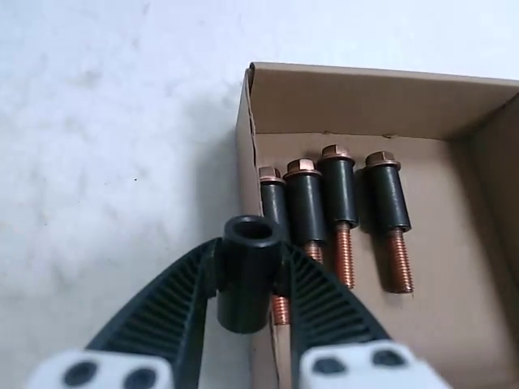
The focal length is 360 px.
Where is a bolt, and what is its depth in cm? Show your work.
Position in the image: (383, 168)
Endpoints: (380, 151), (404, 292)
Size in pixels = sqrt((404 - 380)^2 + (292 - 151)^2) = 143 px
True size ≈ 7.8 cm
Distance from the camera = focal length * true size / size in pixels = 360 * 7.8 / 143 = 19.6 cm
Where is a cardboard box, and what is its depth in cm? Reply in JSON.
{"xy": [449, 127], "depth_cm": 22.7}
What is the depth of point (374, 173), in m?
0.21
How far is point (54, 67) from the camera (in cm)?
21.0
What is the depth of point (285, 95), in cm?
18.8
